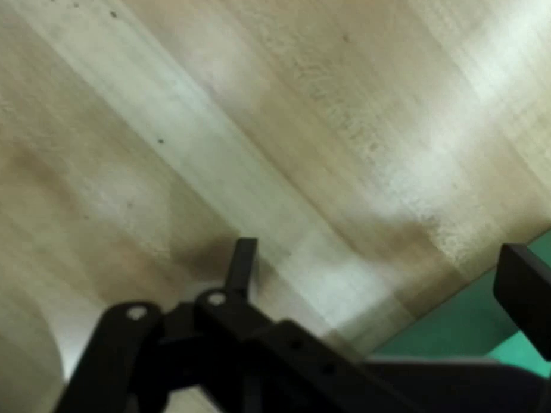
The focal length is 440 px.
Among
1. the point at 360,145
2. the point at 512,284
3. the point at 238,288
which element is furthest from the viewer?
the point at 360,145

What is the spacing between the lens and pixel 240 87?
156 mm

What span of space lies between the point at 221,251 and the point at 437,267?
0.089 meters

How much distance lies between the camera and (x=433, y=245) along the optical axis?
0.177m

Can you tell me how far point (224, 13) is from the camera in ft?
0.502

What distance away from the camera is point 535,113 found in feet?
0.583

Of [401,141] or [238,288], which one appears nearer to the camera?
[238,288]

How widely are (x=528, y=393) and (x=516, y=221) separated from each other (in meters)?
0.117

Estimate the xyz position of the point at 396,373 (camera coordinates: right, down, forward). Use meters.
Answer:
(0.025, 0.035, 0.089)

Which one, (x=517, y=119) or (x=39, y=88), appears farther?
(x=517, y=119)

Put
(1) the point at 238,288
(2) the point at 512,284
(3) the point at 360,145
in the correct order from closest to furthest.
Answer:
(1) the point at 238,288 → (2) the point at 512,284 → (3) the point at 360,145

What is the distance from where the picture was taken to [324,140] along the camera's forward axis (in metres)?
0.164

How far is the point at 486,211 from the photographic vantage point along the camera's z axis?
17.9cm

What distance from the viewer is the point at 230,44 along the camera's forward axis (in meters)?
0.154

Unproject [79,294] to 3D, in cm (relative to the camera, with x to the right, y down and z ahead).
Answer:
(-6.8, 3.0, 15.5)

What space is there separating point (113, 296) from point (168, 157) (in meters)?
0.053

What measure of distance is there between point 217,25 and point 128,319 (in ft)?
0.338

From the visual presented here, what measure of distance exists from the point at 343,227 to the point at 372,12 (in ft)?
0.268

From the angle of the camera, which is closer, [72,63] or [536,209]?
[72,63]

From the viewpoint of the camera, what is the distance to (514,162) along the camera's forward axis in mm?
179

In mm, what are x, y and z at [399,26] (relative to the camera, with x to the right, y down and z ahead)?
(47, -68, 164)

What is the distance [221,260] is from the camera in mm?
163
